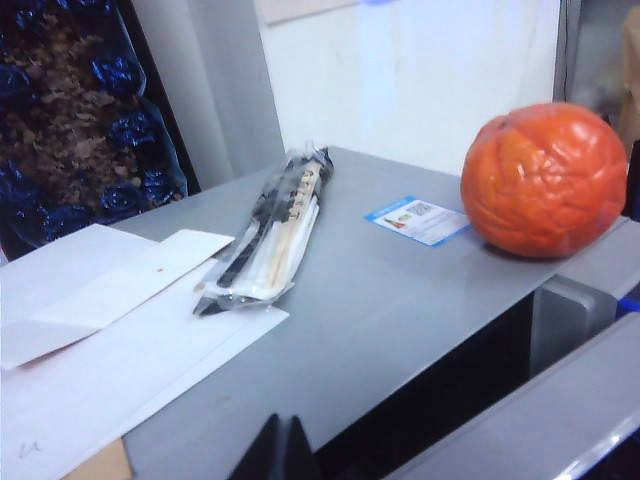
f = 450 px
Question: depth of the small blue card at <417, 220>
A rough figure will do.
Answer: Around 0.29 metres.

Question: How much distance separates the camera from the orange at <545, 180>? A rough figure will do.
Answer: Its depth is about 0.20 metres.

Question: The wrapped chopstick packet at <269, 234> is how far from the camera? A rough figure will do.
Answer: Its depth is about 0.28 metres.

Question: The spot at pixel <548, 330> or the spot at pixel <323, 205>: which one is nearer the camera?
Answer: The closer one is the spot at pixel <548, 330>.

Question: Now find how far the spot at pixel <43, 295> is from the spot at pixel <323, 205>. A rough figure will do.
Answer: Roughly 0.19 metres in a straight line.

Question: Estimate how far from the lens the spot at pixel <75, 361> is. A rough figure will do.
Answer: 0.21 metres from the camera.

